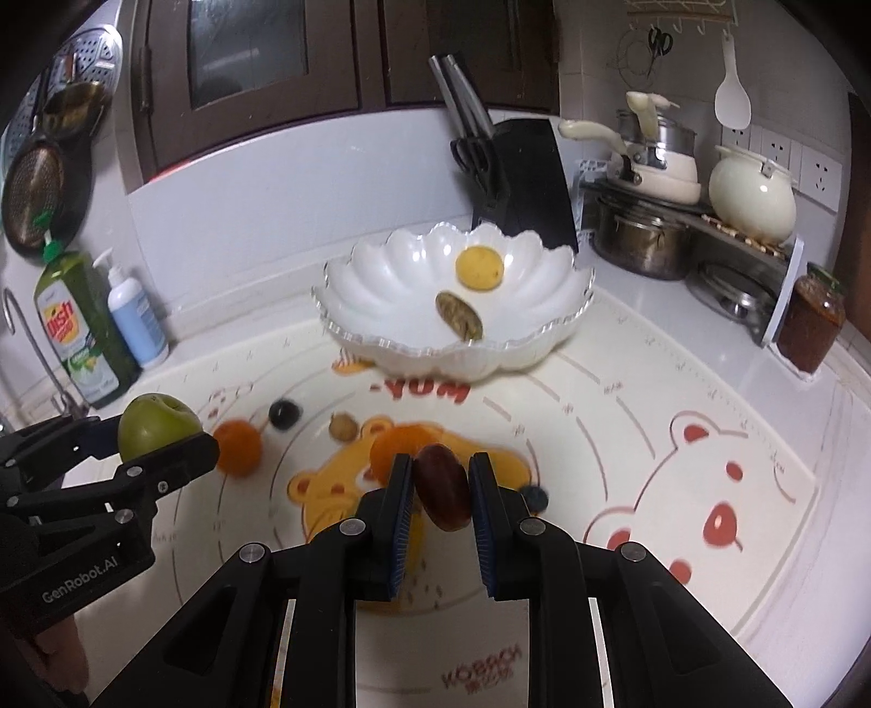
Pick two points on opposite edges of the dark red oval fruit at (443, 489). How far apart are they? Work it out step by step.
Physical span ~ 3.3 cm
Edges: (429, 444), (456, 530)
Apparent span = sqrt((456 - 429)**2 + (530 - 444)**2) = 90 px
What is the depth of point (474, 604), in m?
0.158
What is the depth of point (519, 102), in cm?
47.3
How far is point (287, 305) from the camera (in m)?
0.447
